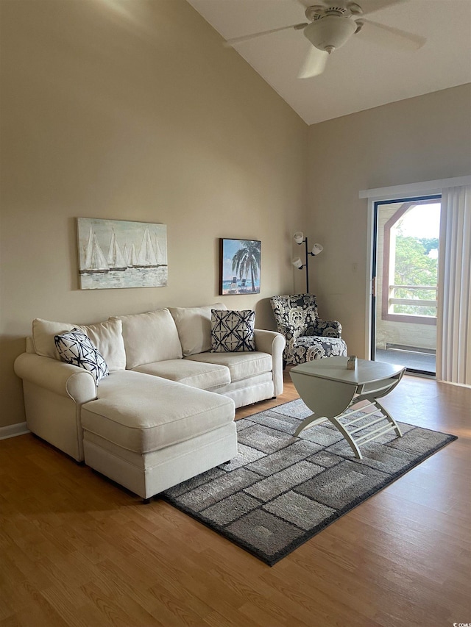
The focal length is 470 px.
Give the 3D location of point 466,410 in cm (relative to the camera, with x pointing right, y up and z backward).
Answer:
(199, -84, -400)

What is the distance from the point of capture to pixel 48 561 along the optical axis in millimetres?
2047

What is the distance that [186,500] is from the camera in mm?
2543

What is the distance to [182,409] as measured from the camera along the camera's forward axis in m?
2.66

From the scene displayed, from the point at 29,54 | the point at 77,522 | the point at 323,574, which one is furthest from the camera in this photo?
the point at 29,54

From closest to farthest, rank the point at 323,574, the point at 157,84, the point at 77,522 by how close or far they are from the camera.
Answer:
the point at 323,574, the point at 77,522, the point at 157,84

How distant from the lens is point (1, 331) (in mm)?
3422

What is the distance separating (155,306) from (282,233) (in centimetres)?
210

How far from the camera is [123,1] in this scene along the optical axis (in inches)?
156

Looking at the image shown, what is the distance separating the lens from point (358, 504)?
2.49m

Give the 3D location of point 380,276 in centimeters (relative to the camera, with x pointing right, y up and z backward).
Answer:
(174, 45, -556)

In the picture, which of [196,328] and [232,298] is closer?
[196,328]

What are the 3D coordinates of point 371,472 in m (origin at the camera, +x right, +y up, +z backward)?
(0.83, -0.97, -2.84)

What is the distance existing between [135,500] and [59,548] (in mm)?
502

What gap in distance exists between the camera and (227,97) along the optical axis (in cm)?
490

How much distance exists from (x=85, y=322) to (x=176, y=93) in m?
2.34

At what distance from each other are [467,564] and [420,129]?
14.1 ft

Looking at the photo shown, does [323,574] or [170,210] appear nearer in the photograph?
[323,574]

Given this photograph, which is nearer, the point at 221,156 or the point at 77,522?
the point at 77,522

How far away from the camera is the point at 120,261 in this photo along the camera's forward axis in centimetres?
408

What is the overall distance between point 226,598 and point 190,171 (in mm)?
3803

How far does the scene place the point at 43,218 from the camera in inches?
141

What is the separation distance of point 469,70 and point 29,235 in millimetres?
4188
